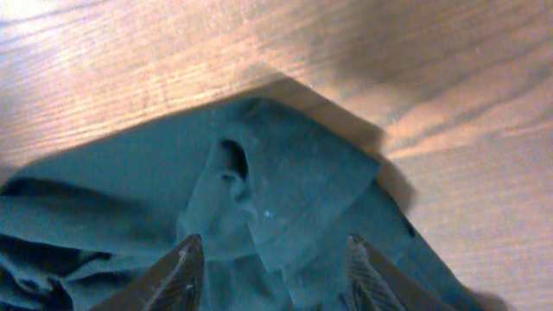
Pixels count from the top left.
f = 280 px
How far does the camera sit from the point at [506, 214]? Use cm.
19.0cm

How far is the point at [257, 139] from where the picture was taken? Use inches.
7.0in

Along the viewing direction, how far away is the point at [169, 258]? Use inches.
3.0in

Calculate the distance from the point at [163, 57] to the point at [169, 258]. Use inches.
8.7in

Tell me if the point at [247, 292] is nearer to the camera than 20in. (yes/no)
yes

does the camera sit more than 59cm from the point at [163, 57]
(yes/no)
no

